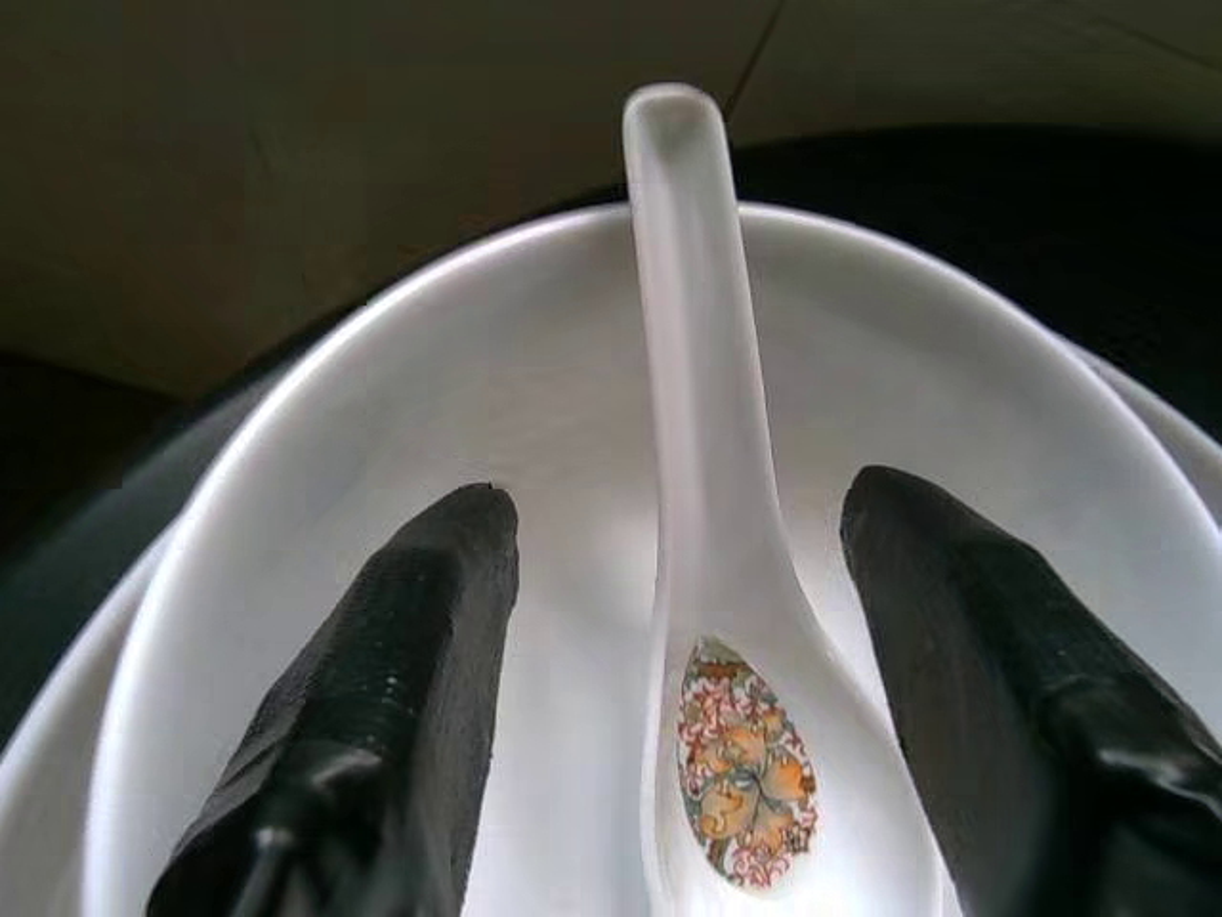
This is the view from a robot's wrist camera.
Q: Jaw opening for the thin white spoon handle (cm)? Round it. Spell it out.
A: Two centimetres.
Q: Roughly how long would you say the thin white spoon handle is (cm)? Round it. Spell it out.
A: Eight centimetres.
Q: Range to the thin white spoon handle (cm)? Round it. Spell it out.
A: Thirteen centimetres.
